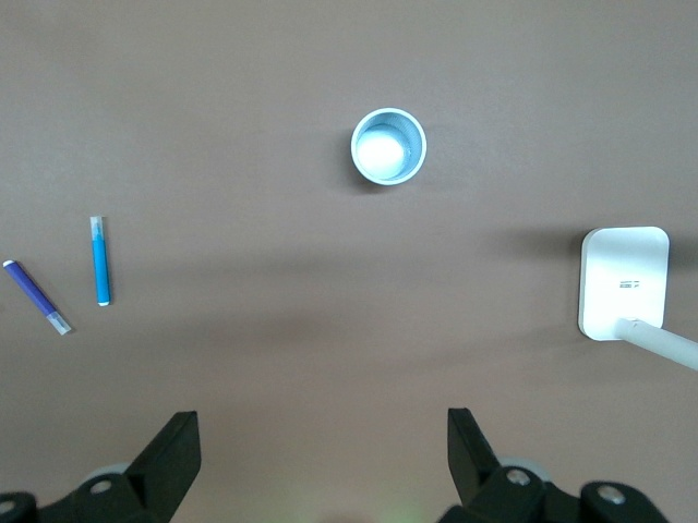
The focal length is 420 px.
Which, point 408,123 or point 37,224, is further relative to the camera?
point 37,224

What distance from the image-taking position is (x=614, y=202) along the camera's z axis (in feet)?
1.993

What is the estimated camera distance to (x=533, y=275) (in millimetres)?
625

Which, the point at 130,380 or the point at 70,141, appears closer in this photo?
the point at 70,141

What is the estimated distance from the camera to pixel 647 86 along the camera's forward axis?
58.2 cm

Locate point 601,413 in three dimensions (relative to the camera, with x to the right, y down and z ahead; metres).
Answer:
(0.394, 0.237, 0.660)

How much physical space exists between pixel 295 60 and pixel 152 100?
20.7 centimetres

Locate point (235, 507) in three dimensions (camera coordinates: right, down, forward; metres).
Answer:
(-0.191, 0.401, 0.687)

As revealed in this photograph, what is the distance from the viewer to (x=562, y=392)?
655 millimetres

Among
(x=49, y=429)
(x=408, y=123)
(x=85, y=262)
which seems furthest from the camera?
(x=49, y=429)

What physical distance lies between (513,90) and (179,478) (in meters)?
0.614

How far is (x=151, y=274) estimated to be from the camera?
2.050 ft

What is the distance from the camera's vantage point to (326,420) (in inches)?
26.07

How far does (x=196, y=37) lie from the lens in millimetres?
572

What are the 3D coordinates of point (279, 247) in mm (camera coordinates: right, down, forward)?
(-105, -23, 619)

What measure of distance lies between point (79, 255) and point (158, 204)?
145 mm

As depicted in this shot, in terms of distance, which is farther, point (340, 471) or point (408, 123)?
point (340, 471)

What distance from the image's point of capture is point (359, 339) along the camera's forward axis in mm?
641

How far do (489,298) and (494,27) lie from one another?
1.241 feet

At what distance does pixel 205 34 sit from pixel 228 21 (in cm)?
3.6

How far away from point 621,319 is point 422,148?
0.395m

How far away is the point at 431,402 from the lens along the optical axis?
25.88 inches

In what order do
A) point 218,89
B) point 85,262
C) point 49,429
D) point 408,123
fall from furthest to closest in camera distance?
point 49,429, point 85,262, point 218,89, point 408,123
